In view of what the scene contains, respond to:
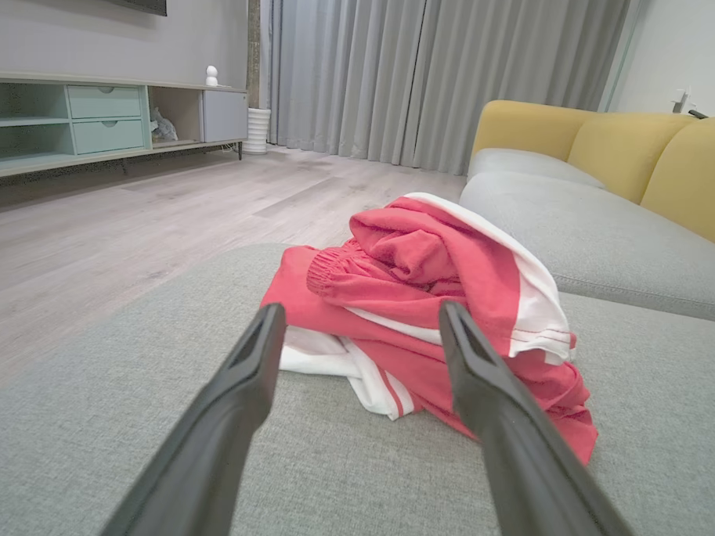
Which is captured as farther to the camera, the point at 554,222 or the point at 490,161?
the point at 490,161

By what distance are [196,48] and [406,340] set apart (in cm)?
313.6

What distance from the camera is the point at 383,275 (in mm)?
244

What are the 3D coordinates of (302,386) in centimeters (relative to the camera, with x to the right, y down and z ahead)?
(-3.6, 7.9, 25.1)

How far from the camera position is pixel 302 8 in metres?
3.411

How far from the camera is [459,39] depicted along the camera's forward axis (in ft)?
10.567

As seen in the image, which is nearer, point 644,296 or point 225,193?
point 644,296

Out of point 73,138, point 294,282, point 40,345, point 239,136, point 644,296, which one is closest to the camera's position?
point 294,282

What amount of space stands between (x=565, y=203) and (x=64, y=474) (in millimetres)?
1099

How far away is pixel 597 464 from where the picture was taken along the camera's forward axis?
0.691 feet

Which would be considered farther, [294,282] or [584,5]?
[584,5]

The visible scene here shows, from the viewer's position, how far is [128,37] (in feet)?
7.100

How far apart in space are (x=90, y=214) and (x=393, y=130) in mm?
2698

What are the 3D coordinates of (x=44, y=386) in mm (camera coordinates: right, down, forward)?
(-204, 77, 241)

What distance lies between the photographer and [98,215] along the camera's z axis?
1535 millimetres

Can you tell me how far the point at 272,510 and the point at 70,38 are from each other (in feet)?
8.163

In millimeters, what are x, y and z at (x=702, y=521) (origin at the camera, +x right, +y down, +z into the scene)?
(181, 132, 183)

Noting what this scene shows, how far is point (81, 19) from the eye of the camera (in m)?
1.877

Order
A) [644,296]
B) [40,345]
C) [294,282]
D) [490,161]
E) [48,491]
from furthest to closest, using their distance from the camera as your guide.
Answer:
[490,161] > [40,345] > [644,296] > [294,282] > [48,491]

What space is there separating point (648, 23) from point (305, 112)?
2712 mm

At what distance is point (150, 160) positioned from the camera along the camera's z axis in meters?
2.553

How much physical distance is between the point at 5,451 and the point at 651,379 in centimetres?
42.8

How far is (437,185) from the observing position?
117.71 inches
